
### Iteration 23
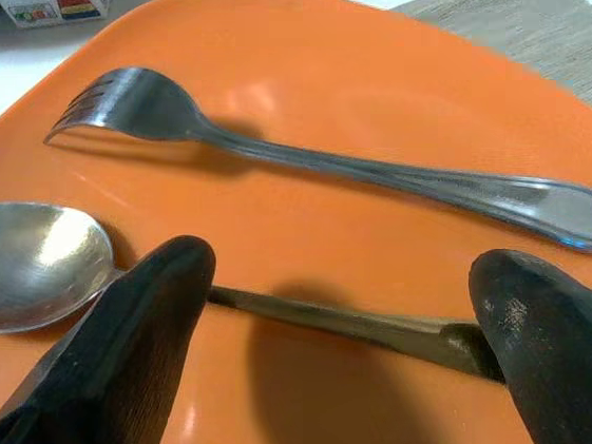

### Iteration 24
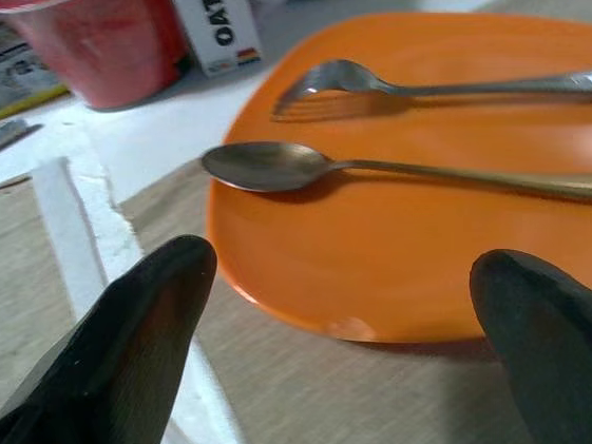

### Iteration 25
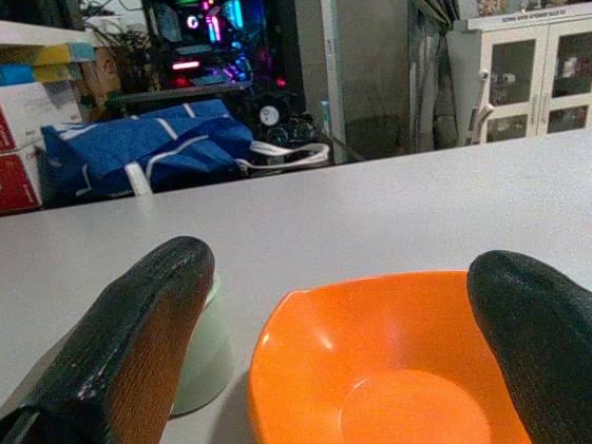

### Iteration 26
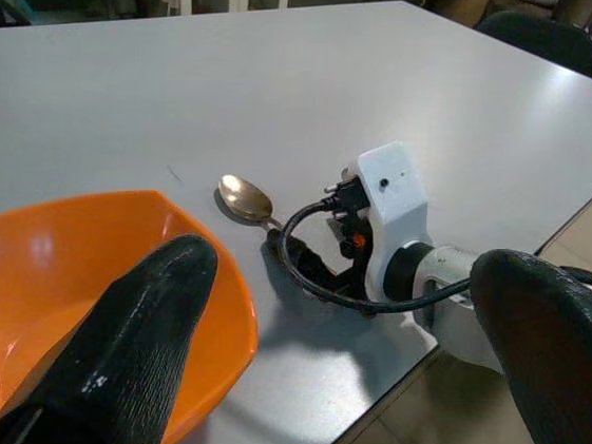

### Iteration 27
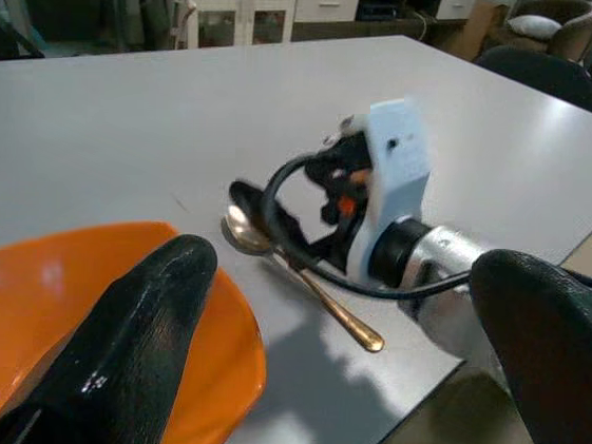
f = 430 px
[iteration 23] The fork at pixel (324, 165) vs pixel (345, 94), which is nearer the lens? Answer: The fork at pixel (324, 165).
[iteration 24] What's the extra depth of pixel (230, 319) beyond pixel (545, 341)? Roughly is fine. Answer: Approx. 10 cm.
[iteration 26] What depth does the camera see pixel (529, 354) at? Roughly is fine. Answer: Approx. 8 cm.
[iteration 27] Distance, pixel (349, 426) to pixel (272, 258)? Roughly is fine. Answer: Approx. 16 cm.
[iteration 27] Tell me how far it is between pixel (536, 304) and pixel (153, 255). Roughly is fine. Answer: Approx. 7 cm.
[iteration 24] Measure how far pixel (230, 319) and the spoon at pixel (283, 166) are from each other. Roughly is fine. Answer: Approx. 8 cm.
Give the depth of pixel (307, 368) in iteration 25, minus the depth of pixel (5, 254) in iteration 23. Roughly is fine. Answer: 14 cm.
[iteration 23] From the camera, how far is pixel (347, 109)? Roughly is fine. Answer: Approx. 16 cm.
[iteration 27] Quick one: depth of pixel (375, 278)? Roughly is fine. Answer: Approx. 26 cm.
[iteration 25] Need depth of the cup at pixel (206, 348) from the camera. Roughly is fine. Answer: Approx. 29 cm.
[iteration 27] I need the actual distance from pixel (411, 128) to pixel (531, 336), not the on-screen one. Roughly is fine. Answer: Approx. 18 cm.
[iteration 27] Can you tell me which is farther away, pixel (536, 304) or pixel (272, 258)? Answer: Pixel (272, 258).
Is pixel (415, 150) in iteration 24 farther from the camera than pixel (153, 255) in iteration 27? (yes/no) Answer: Yes.
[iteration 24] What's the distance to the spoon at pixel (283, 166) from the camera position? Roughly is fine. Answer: Approx. 21 cm.
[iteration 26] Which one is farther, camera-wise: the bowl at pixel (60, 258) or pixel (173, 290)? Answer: The bowl at pixel (60, 258).
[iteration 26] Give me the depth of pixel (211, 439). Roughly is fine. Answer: Approx. 24 cm.
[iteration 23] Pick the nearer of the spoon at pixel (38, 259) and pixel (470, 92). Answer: The spoon at pixel (38, 259).
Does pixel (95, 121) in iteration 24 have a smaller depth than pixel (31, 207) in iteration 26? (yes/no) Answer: No.
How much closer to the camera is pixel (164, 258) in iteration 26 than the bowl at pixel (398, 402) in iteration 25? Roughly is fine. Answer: 18 cm.
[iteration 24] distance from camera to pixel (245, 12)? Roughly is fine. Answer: Approx. 30 cm.
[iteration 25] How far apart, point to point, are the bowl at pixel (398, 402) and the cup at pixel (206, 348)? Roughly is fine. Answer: Approx. 13 cm.
